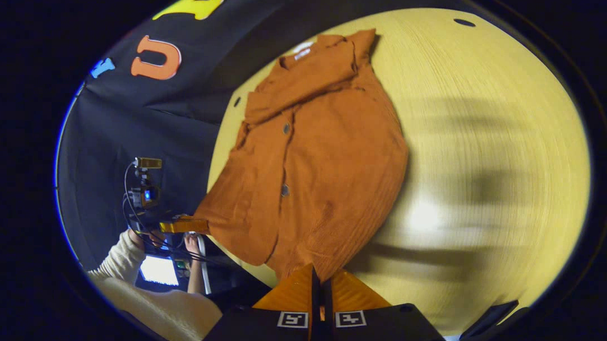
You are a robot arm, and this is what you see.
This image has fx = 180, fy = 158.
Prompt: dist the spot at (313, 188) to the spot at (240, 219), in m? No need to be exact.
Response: about 0.23 m

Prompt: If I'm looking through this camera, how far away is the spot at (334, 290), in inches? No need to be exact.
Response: about 3 in

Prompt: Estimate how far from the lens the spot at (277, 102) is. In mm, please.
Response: about 356 mm

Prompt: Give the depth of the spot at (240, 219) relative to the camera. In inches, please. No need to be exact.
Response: about 15 in

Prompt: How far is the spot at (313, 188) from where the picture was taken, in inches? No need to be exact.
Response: about 10 in

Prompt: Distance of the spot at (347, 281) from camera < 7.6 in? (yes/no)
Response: yes

